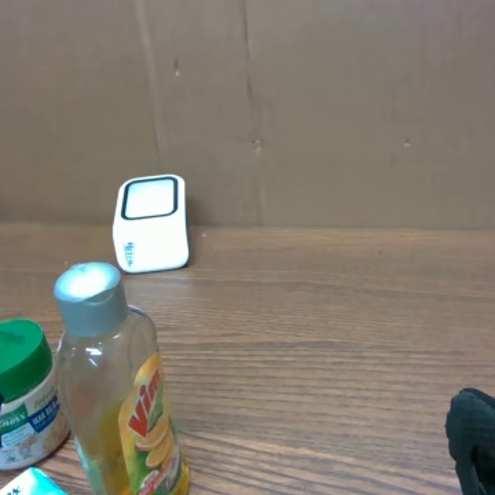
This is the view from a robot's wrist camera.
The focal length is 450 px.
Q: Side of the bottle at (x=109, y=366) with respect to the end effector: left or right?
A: Left
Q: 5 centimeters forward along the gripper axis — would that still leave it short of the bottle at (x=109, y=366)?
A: Yes
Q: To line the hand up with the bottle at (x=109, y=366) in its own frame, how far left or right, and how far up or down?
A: 6.0 centimeters left; 6.9 centimeters down
